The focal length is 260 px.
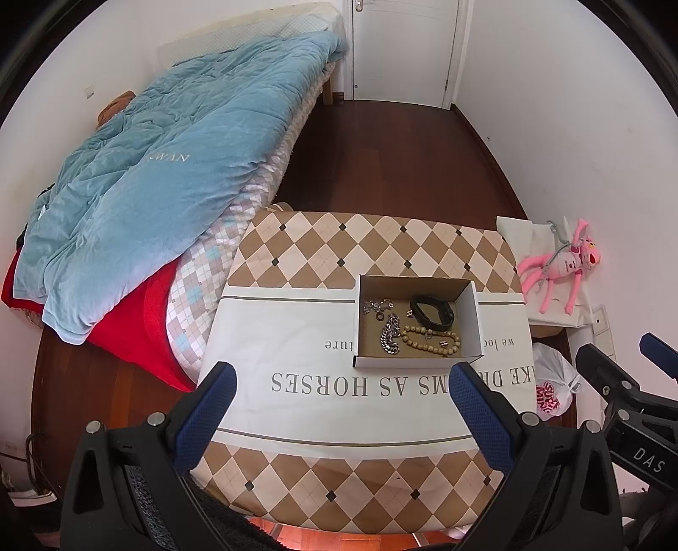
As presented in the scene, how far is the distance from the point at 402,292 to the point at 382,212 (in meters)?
0.82

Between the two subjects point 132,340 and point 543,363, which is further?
point 543,363

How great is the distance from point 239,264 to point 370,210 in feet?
2.69

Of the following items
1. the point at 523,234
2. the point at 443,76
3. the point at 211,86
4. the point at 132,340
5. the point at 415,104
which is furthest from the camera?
the point at 415,104

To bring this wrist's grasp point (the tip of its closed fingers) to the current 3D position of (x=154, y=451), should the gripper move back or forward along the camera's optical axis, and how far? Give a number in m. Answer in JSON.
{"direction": "back", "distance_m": 0.082}

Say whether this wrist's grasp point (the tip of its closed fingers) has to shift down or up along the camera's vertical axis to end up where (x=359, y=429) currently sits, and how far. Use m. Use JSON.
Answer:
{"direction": "down", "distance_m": 0.166}

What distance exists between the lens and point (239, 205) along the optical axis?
53.7 centimetres

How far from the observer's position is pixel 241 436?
12.77 inches

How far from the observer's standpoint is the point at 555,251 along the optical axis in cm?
73.2

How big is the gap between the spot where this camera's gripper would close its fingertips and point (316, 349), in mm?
271

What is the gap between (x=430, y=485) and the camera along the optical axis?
0.925 ft

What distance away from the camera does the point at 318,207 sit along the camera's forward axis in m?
1.16

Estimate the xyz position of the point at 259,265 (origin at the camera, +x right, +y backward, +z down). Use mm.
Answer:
(-150, -468, -43)

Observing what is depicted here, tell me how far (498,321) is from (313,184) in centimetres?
110.7

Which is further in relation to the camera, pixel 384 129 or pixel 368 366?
pixel 384 129

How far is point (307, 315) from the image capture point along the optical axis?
41.9 centimetres

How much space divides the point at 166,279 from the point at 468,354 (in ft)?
1.71

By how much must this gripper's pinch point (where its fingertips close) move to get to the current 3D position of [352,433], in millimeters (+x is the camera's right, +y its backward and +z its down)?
(17, -199, 171)

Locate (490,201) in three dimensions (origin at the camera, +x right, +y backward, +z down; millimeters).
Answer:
(822, -1196, -471)

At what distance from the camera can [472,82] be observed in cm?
128.2

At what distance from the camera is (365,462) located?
12.11 inches

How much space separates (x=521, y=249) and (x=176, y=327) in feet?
3.39

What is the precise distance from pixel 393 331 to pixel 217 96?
1.04 metres

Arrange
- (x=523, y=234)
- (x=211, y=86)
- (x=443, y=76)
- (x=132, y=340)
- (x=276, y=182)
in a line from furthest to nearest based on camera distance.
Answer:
(x=443, y=76), (x=211, y=86), (x=523, y=234), (x=276, y=182), (x=132, y=340)

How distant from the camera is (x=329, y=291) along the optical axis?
0.44m

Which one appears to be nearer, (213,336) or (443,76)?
(213,336)

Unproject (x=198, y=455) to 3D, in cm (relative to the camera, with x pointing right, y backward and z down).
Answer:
(-5.0, -6.7, 5.9)
